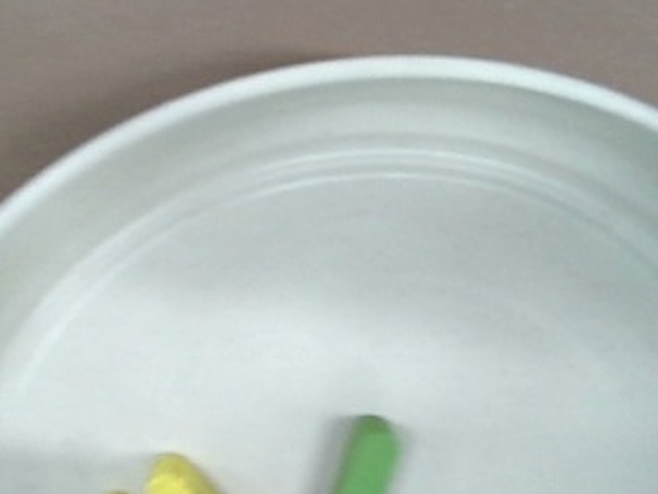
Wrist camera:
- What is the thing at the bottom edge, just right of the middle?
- It's a green, stick-like object with a rounded end, only partly in view.
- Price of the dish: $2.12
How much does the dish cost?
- $2.12
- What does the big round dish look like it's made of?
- Probably white plastic
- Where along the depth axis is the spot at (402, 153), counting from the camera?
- around 16.1 cm
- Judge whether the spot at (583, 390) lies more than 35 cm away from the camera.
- no
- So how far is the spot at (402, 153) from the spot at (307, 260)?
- around 2.6 cm
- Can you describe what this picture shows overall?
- A large, round white dish with a raised rim sits on a brownish surface and fills most of the view. At the bottom edge, the tips of a green stick-like object and a yellow object poke into the frame. The rest of the dish in view is empty, and the image is a little blurry.
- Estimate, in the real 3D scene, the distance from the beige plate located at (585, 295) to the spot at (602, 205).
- around 1.9 cm
